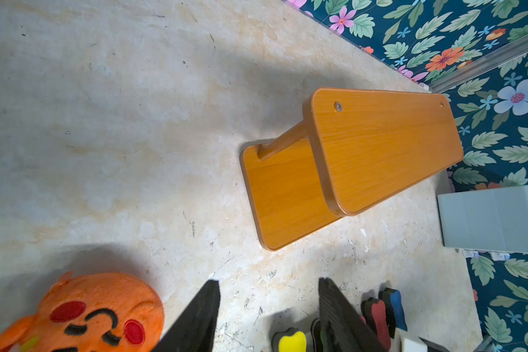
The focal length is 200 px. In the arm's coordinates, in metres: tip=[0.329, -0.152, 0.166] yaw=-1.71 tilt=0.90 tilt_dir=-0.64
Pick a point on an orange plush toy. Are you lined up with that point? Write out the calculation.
Orange plush toy: at (100, 312)
Spot straight below the gripper: (202, 260)
Error right in the image ≈ -0.077 m
Error up in the image ≈ -0.025 m
Image right, in the arm's axes = (cos(yaw), sin(yaw)) = (cos(-1.71), sin(-1.71)) = (-0.139, -0.990)
Image up, in the arm's axes = (-sin(yaw), cos(yaw)) = (0.990, -0.139)
Move = error right × image right + error up × image up = -0.077 × (-0.139, -0.990) + (-0.025) × (0.990, -0.139) = (-0.014, 0.080) m
Goal = tip + move = (0.329, -0.152) + (-0.014, 0.080) = (0.315, -0.072) m
Distance to move = √((-0.014)² + 0.080²) = 0.081 m
Lined up (within 0.02 m)? 0.081 ≥ 0.02, so no
